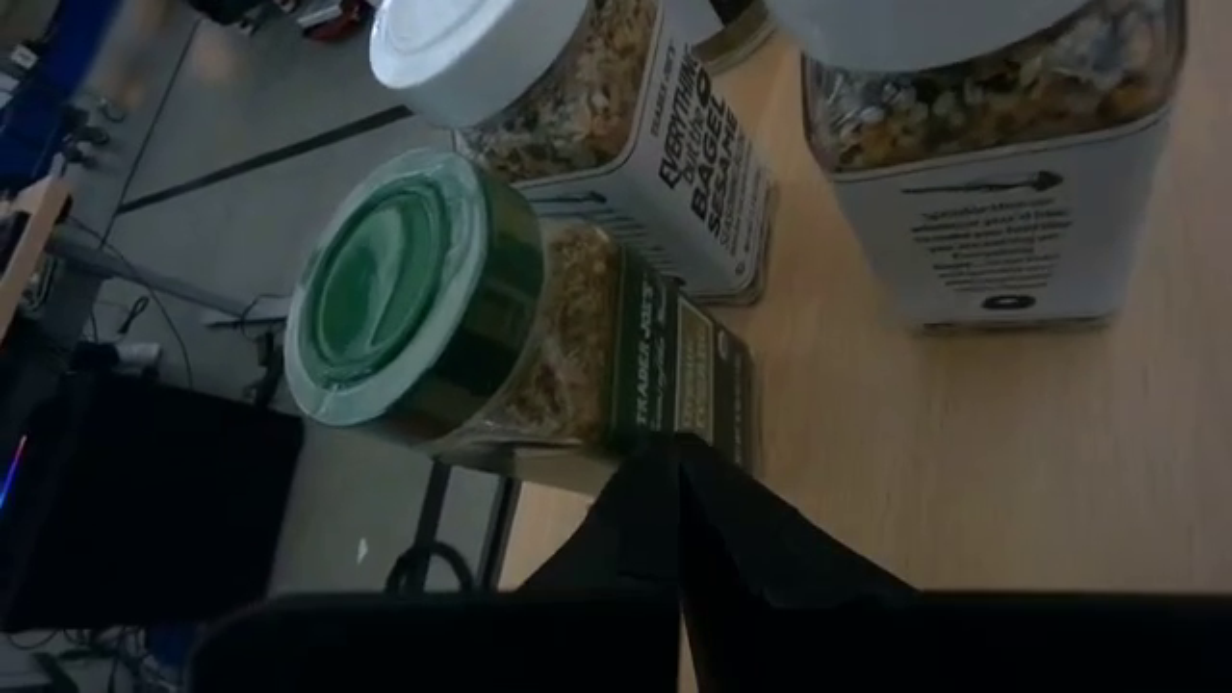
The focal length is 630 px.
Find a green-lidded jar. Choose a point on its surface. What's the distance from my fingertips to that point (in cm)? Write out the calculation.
Where the fingertips would meet: pixel (678, 461), depth ≈ 11.0 cm
Green-lidded jar: pixel (493, 339), depth ≈ 8.9 cm
Forward = object depth − fingertip depth = 8.9 − 11.0 = -2.1 cm
Right of the fingertips ≈ -2.8 cm
Down from the fingertips ≈ -2.1 cm
Distance = √(forward² + right² + down²) = √((-2.1)² + (-2.8)² + (-2.1)²) = 4.1 cm
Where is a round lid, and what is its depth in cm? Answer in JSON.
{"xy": [459, 51], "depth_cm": 9.6}
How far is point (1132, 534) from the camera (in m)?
0.116
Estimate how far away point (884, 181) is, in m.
0.091
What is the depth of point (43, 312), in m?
1.860
